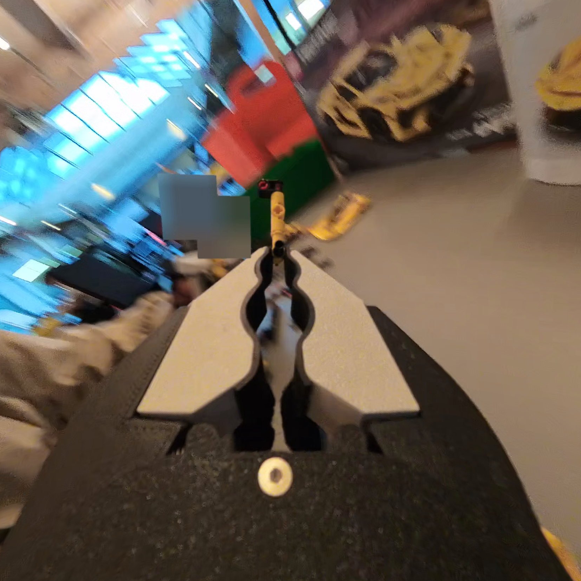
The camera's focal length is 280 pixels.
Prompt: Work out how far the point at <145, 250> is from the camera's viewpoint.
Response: 4.73 m.

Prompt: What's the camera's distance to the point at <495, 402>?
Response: 0.17 m.

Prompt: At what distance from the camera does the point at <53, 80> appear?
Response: 3.73 m.

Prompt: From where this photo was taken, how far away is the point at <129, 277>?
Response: 1.54 m.

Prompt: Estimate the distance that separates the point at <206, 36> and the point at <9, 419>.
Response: 6.40 m.

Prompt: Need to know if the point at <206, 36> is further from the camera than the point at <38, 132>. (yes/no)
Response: Yes.

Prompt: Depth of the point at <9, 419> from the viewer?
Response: 0.35 m.

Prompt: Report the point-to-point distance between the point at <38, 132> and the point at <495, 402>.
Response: 5.70 m.

